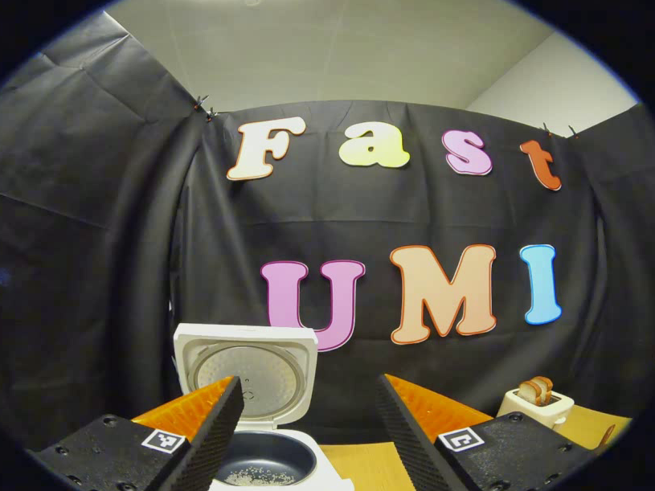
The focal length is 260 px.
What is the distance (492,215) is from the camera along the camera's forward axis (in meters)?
0.674

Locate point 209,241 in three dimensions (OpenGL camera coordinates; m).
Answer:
(-0.371, 0.020, -0.750)

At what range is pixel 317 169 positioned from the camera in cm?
80.7

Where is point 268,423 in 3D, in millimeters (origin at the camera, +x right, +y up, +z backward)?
(-105, -380, -366)

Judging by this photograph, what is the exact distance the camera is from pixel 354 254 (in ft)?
2.296

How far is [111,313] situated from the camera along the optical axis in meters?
0.416

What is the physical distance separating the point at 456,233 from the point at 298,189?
0.498 m

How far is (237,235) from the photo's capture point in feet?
2.505

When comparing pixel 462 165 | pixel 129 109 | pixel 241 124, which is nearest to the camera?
pixel 129 109

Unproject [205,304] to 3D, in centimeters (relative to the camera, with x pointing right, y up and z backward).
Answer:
(-36.4, -19.5, -68.7)

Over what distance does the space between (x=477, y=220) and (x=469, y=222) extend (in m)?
0.031

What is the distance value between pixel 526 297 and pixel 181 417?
2.792ft

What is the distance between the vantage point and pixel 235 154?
896 mm

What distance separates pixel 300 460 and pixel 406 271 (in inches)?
22.00

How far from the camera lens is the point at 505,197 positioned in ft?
2.245

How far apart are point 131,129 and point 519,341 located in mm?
1317

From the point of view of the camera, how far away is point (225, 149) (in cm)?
91.6

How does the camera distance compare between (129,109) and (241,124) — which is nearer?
(129,109)

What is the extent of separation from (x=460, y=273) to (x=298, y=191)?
1.804 ft

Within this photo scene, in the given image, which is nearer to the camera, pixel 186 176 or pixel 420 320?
pixel 420 320

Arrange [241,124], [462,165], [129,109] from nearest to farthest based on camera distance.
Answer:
[129,109]
[462,165]
[241,124]

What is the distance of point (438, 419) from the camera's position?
0.080 meters

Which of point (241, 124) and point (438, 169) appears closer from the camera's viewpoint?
point (438, 169)
